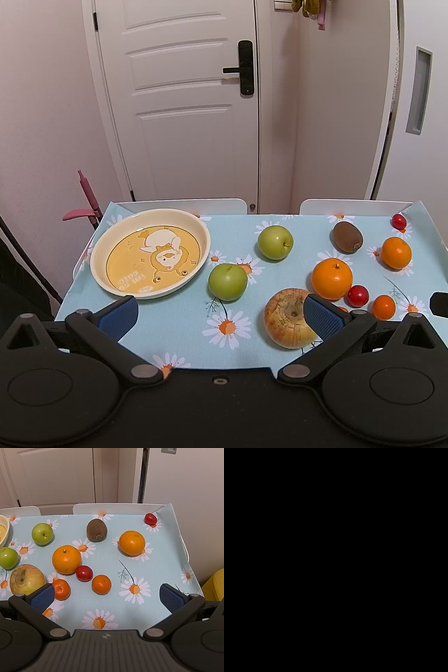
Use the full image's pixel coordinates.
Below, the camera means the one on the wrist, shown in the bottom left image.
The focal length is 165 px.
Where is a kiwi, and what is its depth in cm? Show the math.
Pixel: (96, 530)
Opposite edges: (96, 518), (96, 542)
Size in pixels = 542 − 518 = 24 px
Physical size ≈ 5.9 cm
Distance = focal length × physical size ÷ size in pixels = 165 × 5.9 ÷ 24 = 40.6 cm
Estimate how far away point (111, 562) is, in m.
0.359
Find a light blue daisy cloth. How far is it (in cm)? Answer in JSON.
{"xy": [134, 564], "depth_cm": 35.2}
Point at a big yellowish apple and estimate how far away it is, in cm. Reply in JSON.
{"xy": [27, 579], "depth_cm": 25.8}
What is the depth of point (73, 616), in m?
0.276
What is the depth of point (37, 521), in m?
0.449
